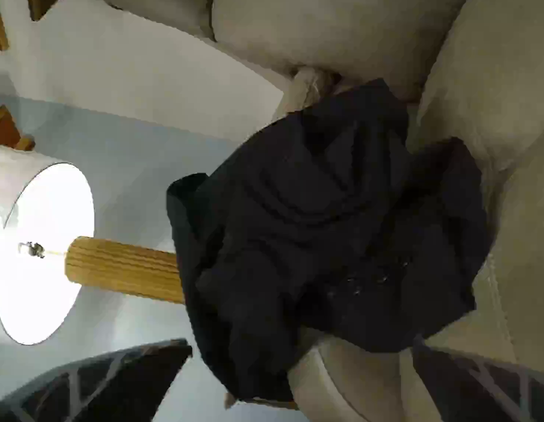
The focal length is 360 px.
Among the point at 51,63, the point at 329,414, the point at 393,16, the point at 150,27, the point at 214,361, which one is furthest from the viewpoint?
the point at 51,63

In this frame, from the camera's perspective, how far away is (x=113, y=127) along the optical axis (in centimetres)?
158.4

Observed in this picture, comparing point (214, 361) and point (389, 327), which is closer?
point (389, 327)

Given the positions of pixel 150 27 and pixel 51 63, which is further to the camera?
pixel 51 63

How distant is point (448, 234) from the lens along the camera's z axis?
24.0 centimetres

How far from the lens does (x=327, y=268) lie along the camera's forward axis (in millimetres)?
263

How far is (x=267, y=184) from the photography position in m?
0.265

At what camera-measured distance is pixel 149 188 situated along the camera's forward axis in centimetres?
144.4

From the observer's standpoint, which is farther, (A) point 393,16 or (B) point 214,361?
(A) point 393,16

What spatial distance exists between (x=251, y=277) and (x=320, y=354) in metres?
0.129

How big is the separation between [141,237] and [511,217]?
4.221 ft

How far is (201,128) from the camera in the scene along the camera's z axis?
162.2 centimetres

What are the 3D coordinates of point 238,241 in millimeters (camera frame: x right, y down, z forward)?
(-26, 22, 276)

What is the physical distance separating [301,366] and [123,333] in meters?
0.935

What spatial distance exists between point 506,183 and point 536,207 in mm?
50

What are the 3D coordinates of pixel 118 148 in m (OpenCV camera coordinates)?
(-0.645, -0.267, 1.525)

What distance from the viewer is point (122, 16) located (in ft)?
4.010

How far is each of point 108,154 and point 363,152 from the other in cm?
147.0

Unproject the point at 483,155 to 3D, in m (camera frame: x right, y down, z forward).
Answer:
(0.173, -0.048, 0.282)

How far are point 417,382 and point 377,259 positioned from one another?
12.1 cm

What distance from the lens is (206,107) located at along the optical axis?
4.974 feet

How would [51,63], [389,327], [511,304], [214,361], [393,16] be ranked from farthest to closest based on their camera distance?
[51,63] > [393,16] > [214,361] > [389,327] > [511,304]

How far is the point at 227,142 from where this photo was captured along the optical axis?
5.407 feet
